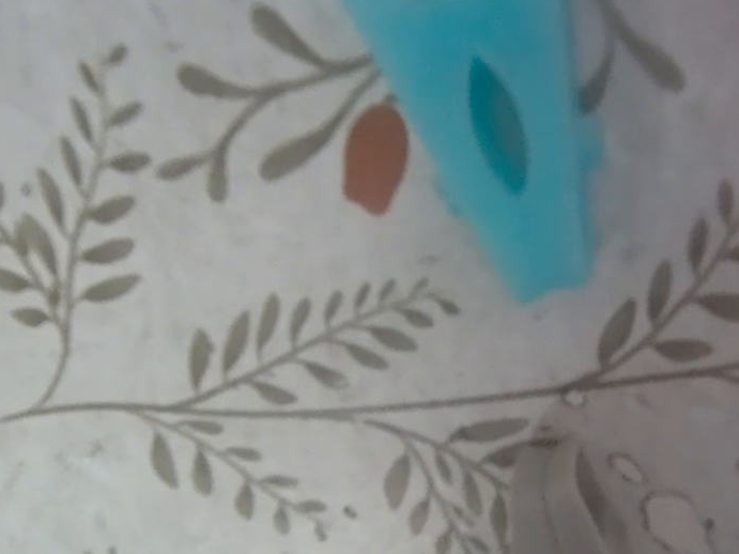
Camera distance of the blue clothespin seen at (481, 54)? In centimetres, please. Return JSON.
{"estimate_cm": 6.5}
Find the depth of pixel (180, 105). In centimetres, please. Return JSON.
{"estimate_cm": 9.0}
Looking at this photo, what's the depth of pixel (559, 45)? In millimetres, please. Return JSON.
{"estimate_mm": 62}
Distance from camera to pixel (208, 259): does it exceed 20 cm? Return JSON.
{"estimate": false}
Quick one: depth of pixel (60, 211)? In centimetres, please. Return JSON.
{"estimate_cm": 9.9}
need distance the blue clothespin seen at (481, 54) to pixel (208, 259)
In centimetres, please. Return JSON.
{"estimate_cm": 4.3}
